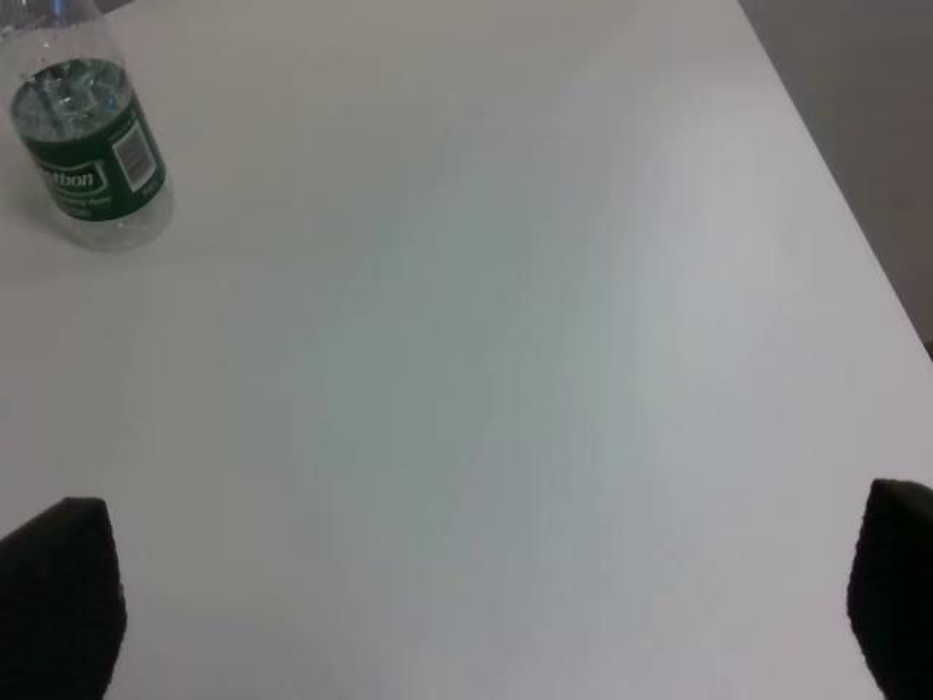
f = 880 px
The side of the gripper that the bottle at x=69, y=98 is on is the left.
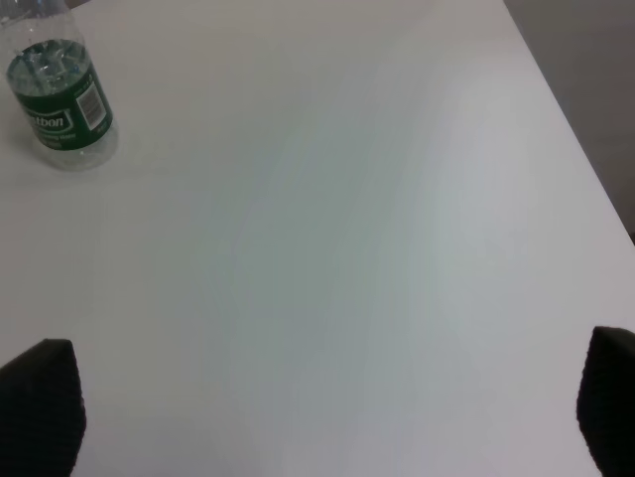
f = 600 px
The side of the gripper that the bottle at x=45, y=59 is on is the left.
